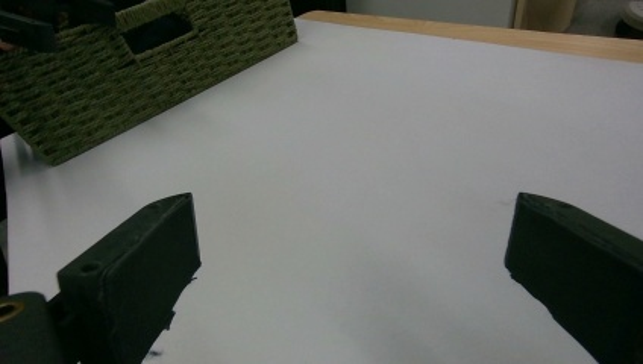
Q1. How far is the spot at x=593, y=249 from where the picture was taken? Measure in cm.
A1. 6.8 cm.

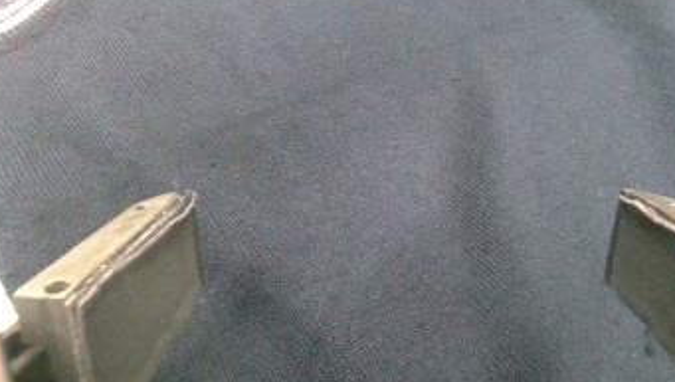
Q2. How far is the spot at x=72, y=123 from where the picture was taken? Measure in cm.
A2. 15.1 cm.

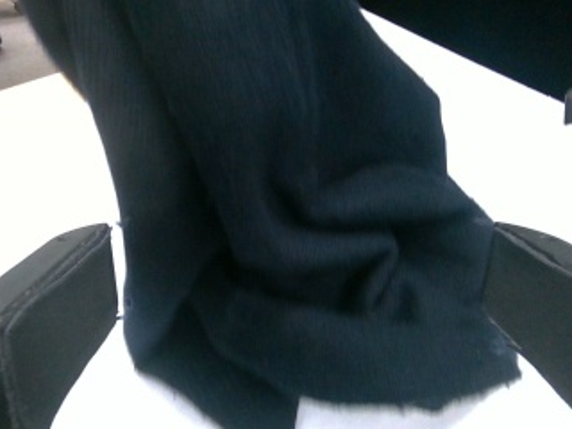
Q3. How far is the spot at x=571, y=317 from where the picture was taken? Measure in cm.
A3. 7.1 cm.

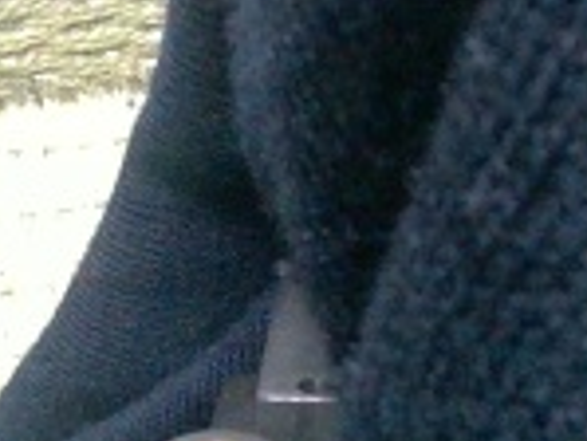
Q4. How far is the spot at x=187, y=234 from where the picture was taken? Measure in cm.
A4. 10.8 cm.

